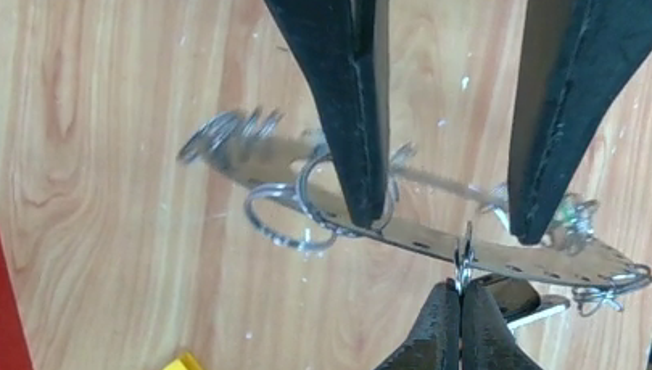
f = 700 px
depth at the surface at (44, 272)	44.3 cm
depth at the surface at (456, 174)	39.4 cm
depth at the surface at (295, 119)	40.8 cm
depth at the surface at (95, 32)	42.4 cm
